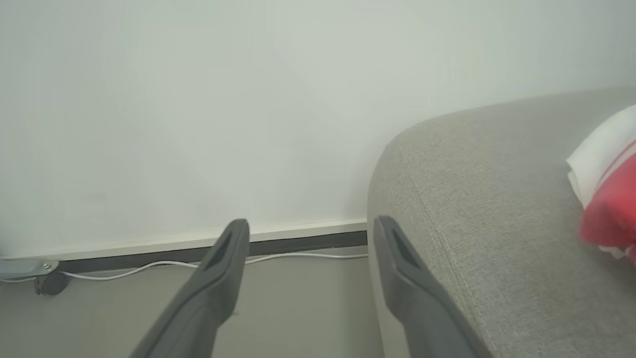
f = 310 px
Compute the depth of the big grey seat at pixel [470, 230] in camera coordinates.
a. 0.217 metres b. 0.332 metres
Answer: a.
What's the camera depth reading for the pale wall at pixel [219, 72]?
a. 0.268 metres b. 0.084 metres c. 0.150 metres d. 0.478 metres
Answer: d.
How far does the camera sit from point [269, 60]?
a. 0.280 metres b. 0.469 metres
Answer: b.
Measure the pale wall at pixel [219, 72] to the big grey seat at pixel [470, 230], straight line.
a. 0.249 metres b. 0.420 metres
Answer: b.
Is point [456, 179] further back in the scene than point [38, 333]?
a. Yes b. No
Answer: b.
I'm trying to tell which is farther from the camera, point [503, 225] or point [161, 221].
a. point [161, 221] b. point [503, 225]
Answer: a.
Which is nearer in depth, point [72, 151] or point [447, 247]?
a. point [447, 247] b. point [72, 151]
Answer: a.
How far is point [38, 333] to point [447, 247]?
a. 3.461 metres b. 1.321 metres c. 2.139 metres d. 0.816 metres
Answer: d.
